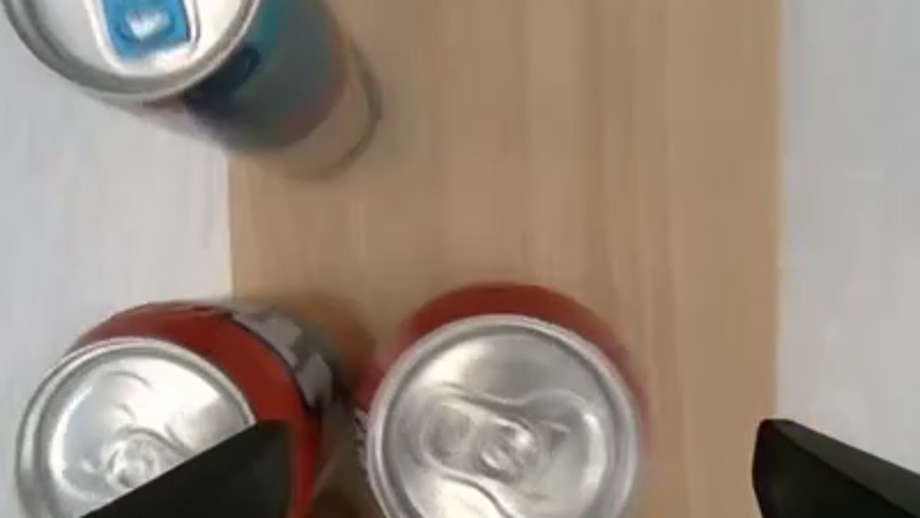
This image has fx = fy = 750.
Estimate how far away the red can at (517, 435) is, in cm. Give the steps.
Actual span ≈ 5.6 cm
Edges: (362, 435), (645, 435)
Span in the image = 645 - 362 = 283 px
Distance from the camera = focal length · actual span / span in the image = 750 · 5.6 / 283 = 14.8 cm
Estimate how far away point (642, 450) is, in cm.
14.6
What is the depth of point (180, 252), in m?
0.310
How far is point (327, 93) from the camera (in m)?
0.186
